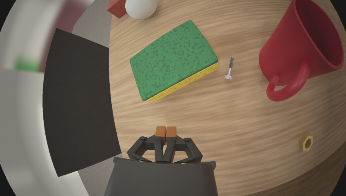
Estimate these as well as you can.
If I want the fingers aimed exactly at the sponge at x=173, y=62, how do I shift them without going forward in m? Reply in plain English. Correction is 0.006 meters to the right and 0.069 meters up.
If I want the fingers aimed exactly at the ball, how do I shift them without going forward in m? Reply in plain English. Correction is 0.054 meters to the left and 0.164 meters up.
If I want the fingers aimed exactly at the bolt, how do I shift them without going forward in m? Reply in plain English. Correction is 0.080 meters to the right and 0.055 meters up.
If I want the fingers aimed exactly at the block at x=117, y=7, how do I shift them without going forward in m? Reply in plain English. Correction is 0.141 meters to the left and 0.200 meters up.
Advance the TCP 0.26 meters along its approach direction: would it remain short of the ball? no
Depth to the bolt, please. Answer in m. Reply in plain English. Maybe 0.139 meters.
